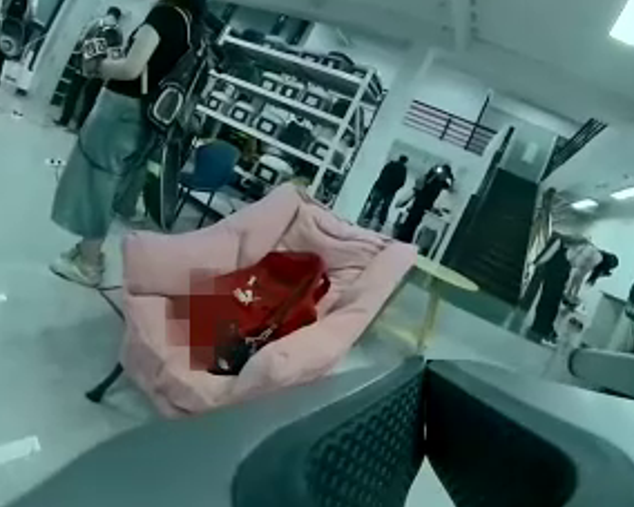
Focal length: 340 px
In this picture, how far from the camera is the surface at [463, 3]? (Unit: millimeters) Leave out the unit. 2258
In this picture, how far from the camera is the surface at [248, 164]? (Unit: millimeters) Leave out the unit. 3476
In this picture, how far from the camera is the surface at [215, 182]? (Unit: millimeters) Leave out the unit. 3116
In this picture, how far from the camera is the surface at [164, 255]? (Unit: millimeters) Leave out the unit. 1017
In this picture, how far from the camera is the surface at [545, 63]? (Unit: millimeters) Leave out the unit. 2510
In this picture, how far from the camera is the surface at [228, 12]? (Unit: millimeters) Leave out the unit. 4590
